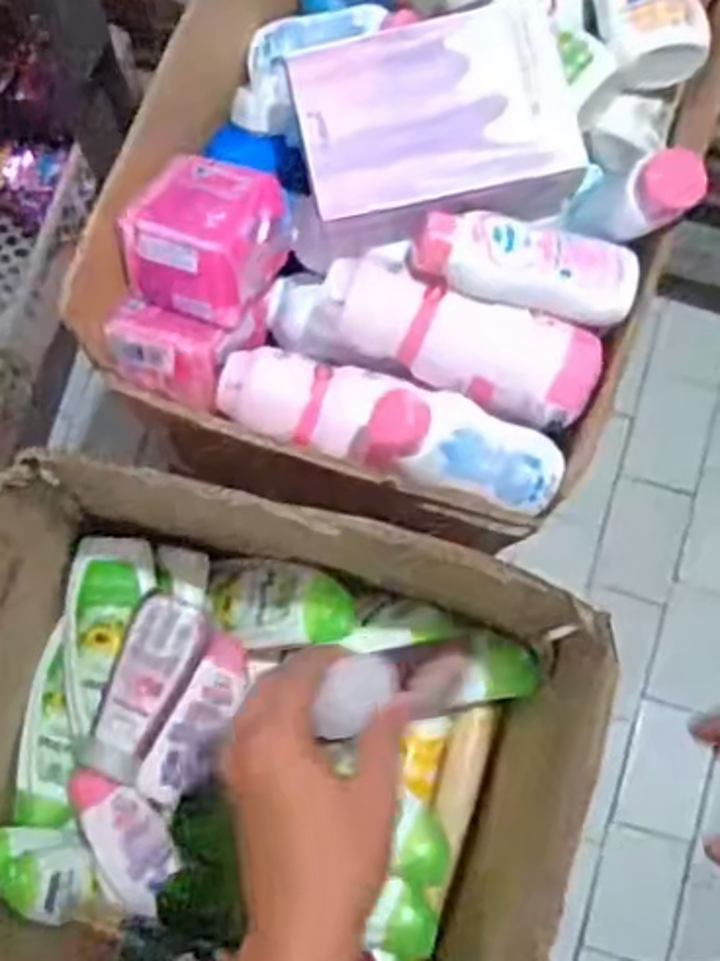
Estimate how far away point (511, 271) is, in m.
0.594
